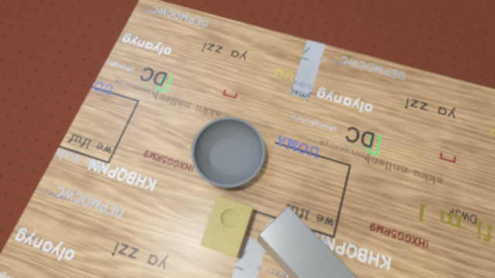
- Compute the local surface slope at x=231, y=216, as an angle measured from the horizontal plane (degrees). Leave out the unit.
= 0
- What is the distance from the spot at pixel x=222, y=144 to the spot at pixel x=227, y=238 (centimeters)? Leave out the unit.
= 14.9
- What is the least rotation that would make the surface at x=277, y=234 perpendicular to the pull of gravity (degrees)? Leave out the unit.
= 0
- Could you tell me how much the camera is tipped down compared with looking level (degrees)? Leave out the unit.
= 70
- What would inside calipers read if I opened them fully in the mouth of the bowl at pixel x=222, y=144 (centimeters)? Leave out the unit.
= 10.3
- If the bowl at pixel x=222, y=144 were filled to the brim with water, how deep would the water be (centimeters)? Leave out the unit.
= 2.9
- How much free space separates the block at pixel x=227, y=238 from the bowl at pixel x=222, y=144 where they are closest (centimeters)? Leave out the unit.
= 1.3
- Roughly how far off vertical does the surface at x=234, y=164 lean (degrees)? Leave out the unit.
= 90
